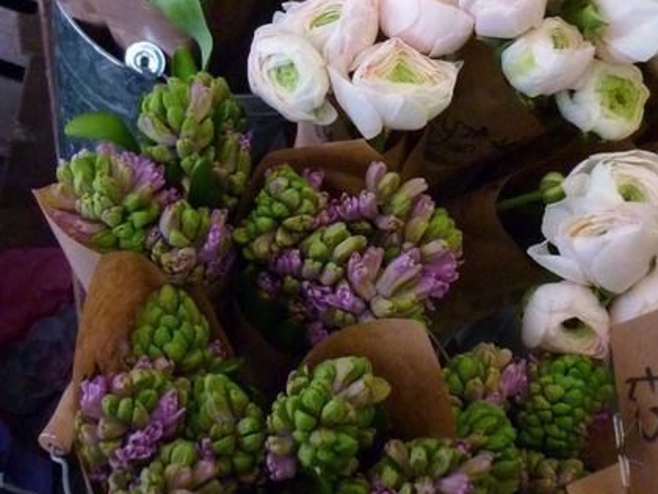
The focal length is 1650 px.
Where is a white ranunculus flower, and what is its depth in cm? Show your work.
Position in the image: (394, 88)
Opposite edges: (336, 98), (455, 79)
Span in pixels = sqrt((455 - 336)^2 + (98 - 79)^2) = 121 px
True span ≈ 6.5 cm
Depth = focal length * true span / span in pixels = 1650 * 6.5 / 121 = 88.6 cm
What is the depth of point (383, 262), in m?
0.850
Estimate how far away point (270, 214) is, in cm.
85.8
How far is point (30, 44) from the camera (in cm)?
136.3
